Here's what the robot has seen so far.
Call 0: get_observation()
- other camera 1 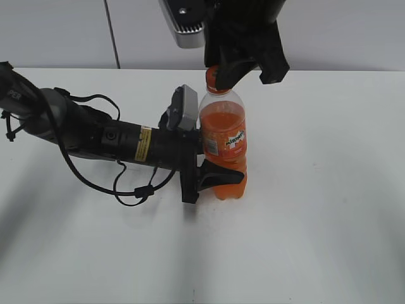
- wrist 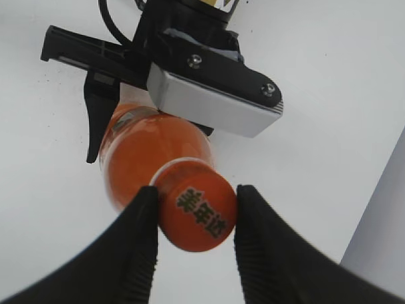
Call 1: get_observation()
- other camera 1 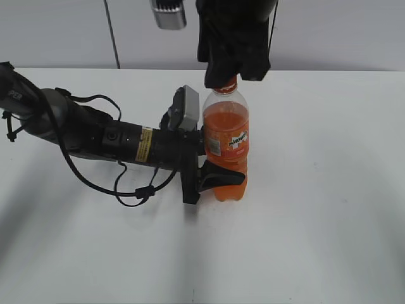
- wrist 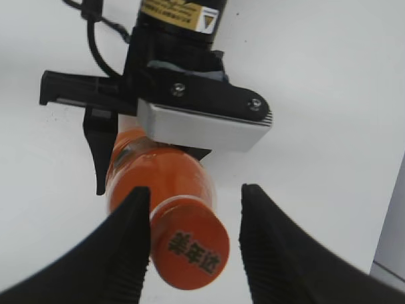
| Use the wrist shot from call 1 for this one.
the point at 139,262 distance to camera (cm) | 10 |
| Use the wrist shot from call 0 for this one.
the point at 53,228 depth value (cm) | 34 |
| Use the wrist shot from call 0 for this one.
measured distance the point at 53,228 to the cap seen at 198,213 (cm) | 29 |
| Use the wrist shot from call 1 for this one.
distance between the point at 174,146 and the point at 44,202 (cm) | 20 |
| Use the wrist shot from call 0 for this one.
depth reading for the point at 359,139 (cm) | 46 |
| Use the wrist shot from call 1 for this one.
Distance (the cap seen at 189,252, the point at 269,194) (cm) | 31 |
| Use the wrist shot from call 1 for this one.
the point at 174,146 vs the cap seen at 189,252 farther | point at 174,146 |
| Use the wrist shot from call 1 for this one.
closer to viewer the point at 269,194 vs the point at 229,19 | point at 229,19 |
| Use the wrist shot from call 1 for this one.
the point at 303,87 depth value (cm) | 40 |
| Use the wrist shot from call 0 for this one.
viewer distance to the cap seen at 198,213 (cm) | 11 |
